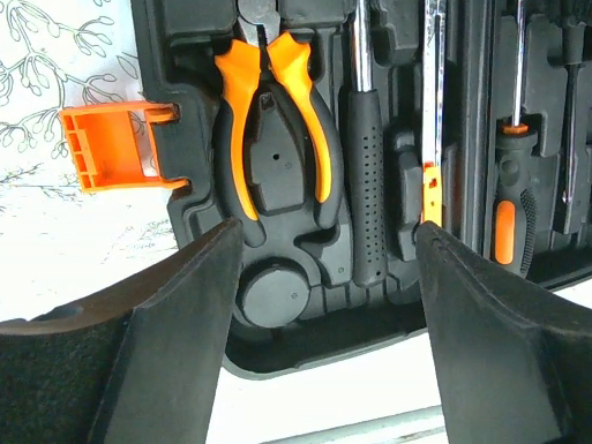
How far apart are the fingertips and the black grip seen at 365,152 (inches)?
2.9 in
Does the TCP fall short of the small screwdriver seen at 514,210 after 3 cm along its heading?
yes
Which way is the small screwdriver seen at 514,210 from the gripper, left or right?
right
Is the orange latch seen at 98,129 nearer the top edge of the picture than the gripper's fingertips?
yes
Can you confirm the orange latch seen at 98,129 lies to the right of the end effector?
no
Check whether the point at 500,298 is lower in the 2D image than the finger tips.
yes
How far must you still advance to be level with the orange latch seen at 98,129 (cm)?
5.3 cm
